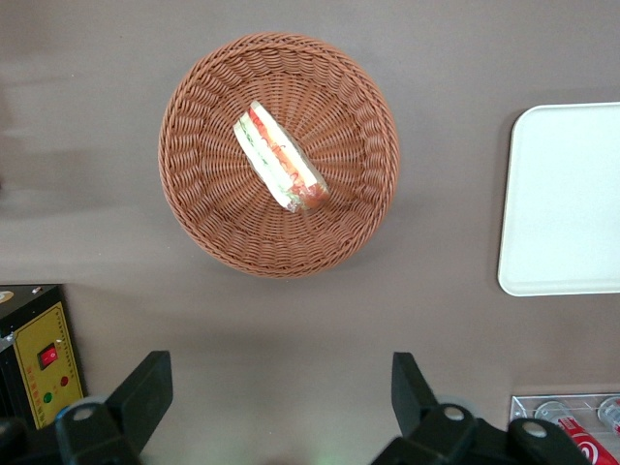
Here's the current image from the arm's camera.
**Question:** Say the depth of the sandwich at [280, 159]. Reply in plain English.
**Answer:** About 41.2 cm.

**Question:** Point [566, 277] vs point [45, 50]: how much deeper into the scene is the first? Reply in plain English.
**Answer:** My estimate is 7.3 cm.

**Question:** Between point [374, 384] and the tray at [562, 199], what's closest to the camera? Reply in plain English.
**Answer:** It's the tray at [562, 199].

